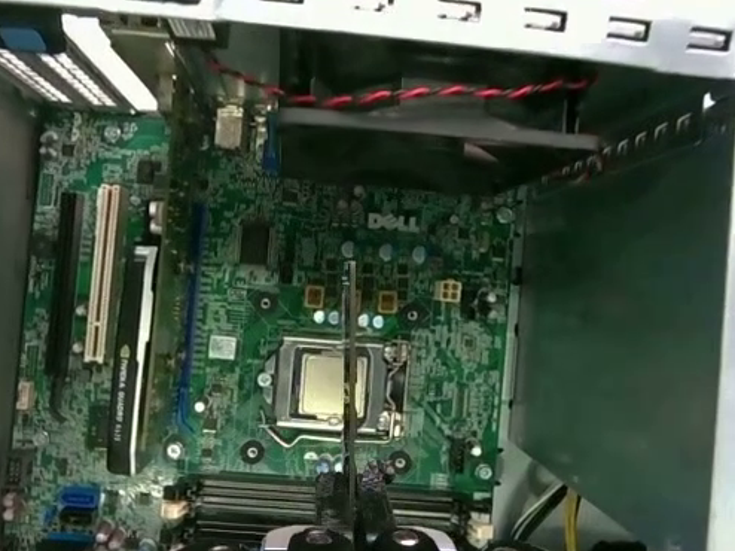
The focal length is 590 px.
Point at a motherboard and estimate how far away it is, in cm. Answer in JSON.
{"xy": [182, 335], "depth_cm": 27.5}
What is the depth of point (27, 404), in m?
0.288
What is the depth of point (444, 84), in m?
0.157
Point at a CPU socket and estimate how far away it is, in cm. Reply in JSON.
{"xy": [307, 365], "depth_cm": 29.4}
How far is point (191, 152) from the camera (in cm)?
26.1
